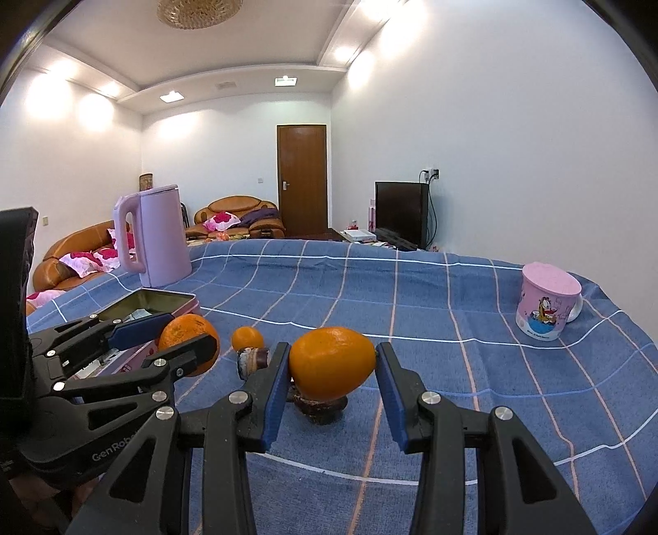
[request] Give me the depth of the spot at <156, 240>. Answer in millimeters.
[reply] Roughly 440 millimeters.
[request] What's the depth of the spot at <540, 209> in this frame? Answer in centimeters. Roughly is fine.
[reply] Roughly 79 centimeters.
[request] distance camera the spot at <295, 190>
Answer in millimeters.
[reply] Roughly 4222 millimeters.
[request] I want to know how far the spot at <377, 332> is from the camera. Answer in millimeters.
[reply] Roughly 310 millimeters.
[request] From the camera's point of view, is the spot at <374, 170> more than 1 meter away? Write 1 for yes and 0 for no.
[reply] 1
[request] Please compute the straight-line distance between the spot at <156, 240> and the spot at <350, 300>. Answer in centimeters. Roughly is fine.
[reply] Roughly 42 centimeters.
